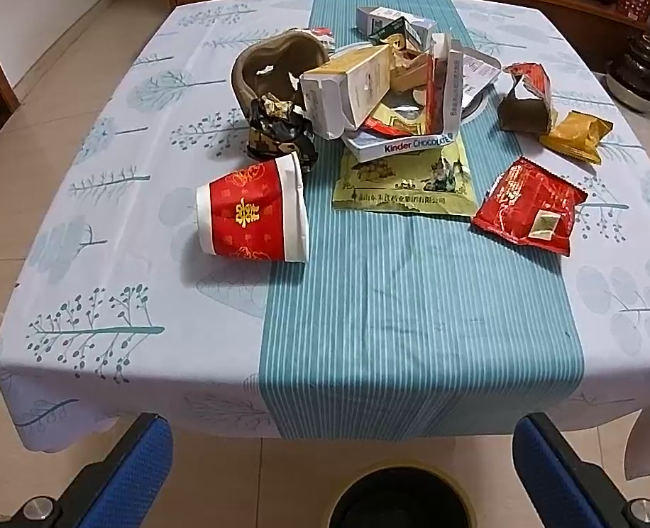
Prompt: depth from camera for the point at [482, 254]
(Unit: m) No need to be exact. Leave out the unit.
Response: 0.32

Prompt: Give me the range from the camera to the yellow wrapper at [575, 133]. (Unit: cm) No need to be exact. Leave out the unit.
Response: 37

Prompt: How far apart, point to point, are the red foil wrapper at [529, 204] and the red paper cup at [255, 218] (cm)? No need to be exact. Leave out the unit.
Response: 22

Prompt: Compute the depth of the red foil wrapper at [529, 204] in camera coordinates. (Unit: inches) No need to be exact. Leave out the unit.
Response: 13

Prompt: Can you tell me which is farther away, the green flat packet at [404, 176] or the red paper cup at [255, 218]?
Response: green flat packet

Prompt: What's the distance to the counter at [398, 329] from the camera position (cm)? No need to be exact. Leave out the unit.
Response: 28

